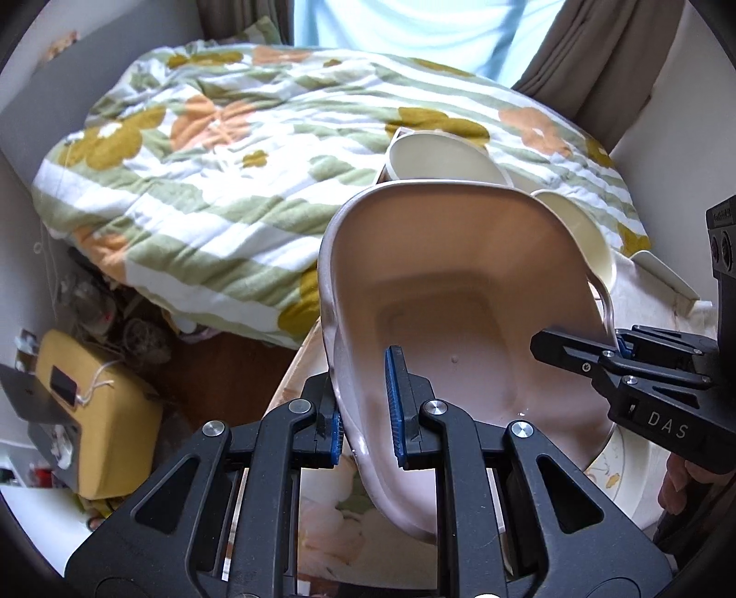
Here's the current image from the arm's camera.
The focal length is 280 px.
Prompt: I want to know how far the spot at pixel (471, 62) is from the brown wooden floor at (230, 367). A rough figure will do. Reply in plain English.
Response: The spot at pixel (471, 62) and the brown wooden floor at (230, 367) sit about 161cm from each other.

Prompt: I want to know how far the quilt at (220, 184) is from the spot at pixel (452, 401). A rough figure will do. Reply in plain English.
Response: The quilt at (220, 184) and the spot at pixel (452, 401) sit about 55cm from each other.

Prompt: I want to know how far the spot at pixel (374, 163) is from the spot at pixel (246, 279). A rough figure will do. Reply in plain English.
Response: The spot at pixel (374, 163) and the spot at pixel (246, 279) sit about 33cm from each other.

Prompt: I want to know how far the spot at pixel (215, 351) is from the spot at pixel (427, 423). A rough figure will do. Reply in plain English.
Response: The spot at pixel (215, 351) and the spot at pixel (427, 423) sit about 95cm from each other.

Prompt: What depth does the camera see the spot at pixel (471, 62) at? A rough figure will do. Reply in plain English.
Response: In camera coordinates, the spot at pixel (471, 62) has a depth of 97cm.

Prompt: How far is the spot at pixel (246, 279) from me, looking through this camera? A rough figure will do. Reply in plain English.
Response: The distance between the lens and the spot at pixel (246, 279) is 43cm.

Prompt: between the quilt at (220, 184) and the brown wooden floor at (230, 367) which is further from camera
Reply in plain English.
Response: From the camera's viewpoint, the farther of the quilt at (220, 184) and the brown wooden floor at (230, 367) is the brown wooden floor.

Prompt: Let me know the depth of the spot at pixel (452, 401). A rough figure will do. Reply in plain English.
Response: The z-distance from the camera to the spot at pixel (452, 401) is 14cm.

